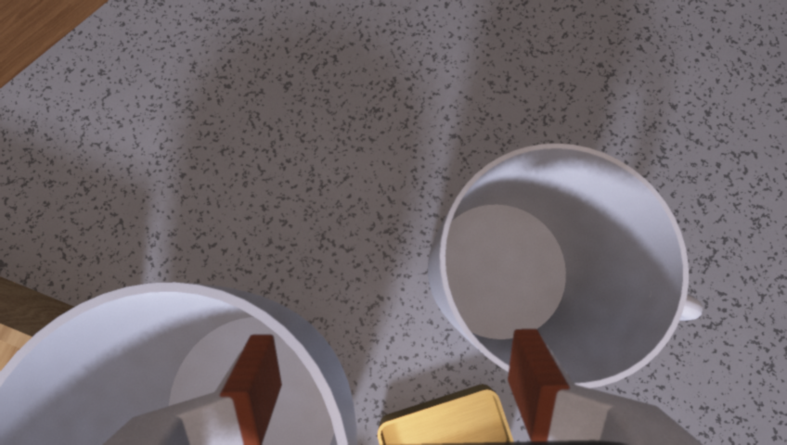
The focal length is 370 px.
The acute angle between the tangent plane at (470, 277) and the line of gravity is 90 degrees.
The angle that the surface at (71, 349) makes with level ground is 86 degrees.
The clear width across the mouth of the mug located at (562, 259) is 93 mm.
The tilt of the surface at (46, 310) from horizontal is 90 degrees.
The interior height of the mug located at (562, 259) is 105 mm.
